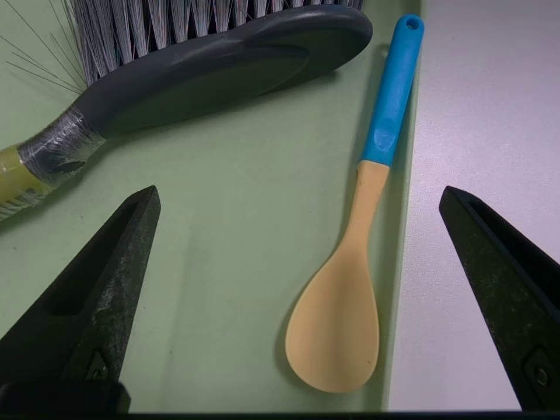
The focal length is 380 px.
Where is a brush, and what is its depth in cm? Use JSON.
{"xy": [179, 57], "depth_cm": 15.2}
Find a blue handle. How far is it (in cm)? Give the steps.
Location: (397, 76)
Endpoints: (380, 85), (408, 92)
Size in the image = √((408 - 380)² + (92 - 85)²) = 29 px
Real size ≈ 1.4 cm
Depth = focal length × real size / size in the image = 380 × 1.4 / 29 = 18.3 cm
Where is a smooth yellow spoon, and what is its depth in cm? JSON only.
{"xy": [332, 327], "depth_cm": 17.1}
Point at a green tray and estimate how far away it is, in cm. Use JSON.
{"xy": [249, 167], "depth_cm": 18.9}
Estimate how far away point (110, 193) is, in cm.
18.4
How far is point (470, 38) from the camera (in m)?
0.21
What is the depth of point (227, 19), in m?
0.16
